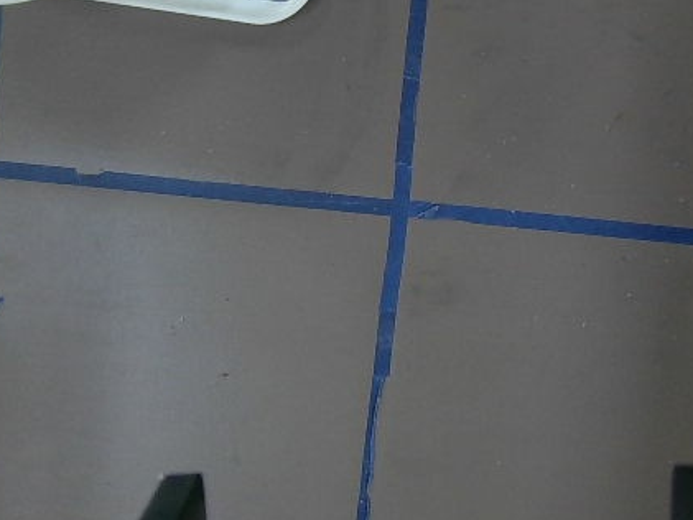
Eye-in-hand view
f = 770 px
### how far between pixel <69, 97> and pixel <644, 278>
[a] 35.5 cm
[b] 17.3 cm
[c] 8.4 cm
[a] 35.5 cm

### Estimate how far from the lens pixel <25, 249> is.
[a] 63.4 cm
[b] 45.2 cm
[c] 32.3 cm
[d] 23.0 cm
[b] 45.2 cm

### Compute the depth of pixel <69, 97> in camera coordinates.
[a] 13.4 cm
[b] 80.7 cm
[c] 44.3 cm
[d] 24.3 cm
[c] 44.3 cm

### Give me the depth of pixel <662, 48>.
[a] 43.7 cm
[b] 75.4 cm
[a] 43.7 cm

### Estimate the camera's range to pixel <229, 273>.
[a] 65.9 cm
[b] 95.0 cm
[c] 45.7 cm
[c] 45.7 cm

### Tell me the distance from the viewpoint to pixel <12, 423>.
[a] 46.7 cm
[b] 393.3 cm
[c] 95.1 cm
[d] 193.4 cm
[a] 46.7 cm

### Camera-to-pixel <483, 211> range?
[a] 31.7 cm
[b] 22.2 cm
[c] 45.1 cm
[d] 15.6 cm
[c] 45.1 cm

